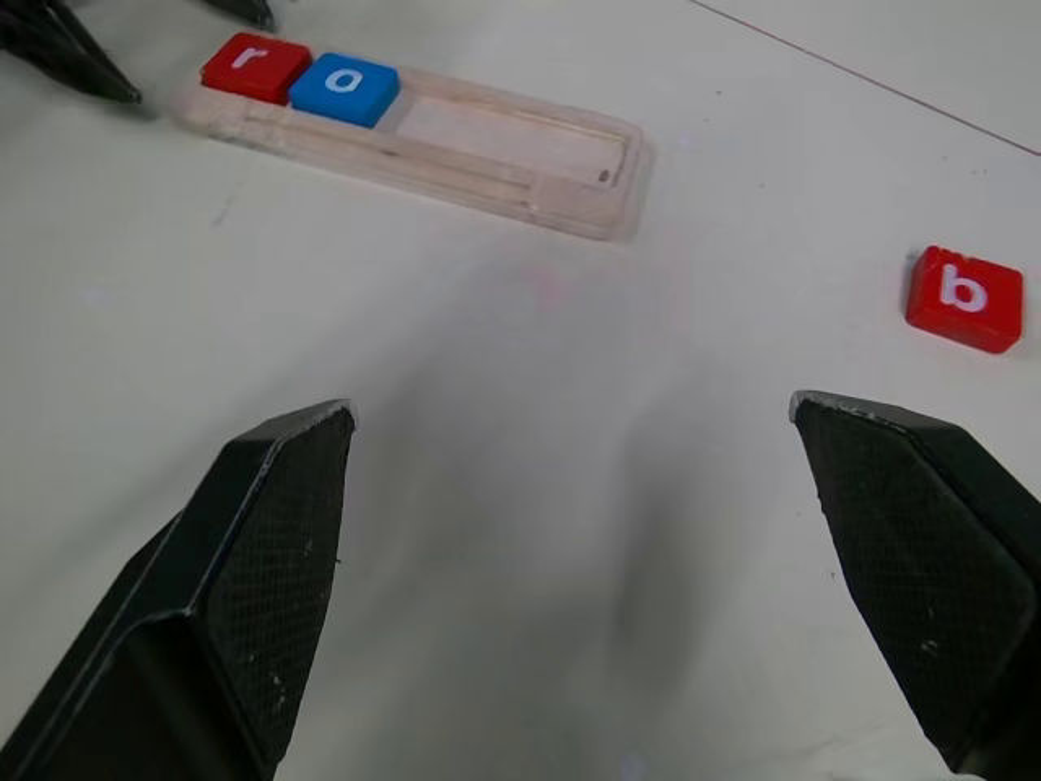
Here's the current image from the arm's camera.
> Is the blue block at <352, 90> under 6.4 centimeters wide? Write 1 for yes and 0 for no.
1
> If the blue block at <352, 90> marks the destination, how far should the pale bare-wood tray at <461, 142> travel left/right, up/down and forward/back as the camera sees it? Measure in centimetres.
left 4.1 centimeters; up 1.6 centimeters; back 1.2 centimeters
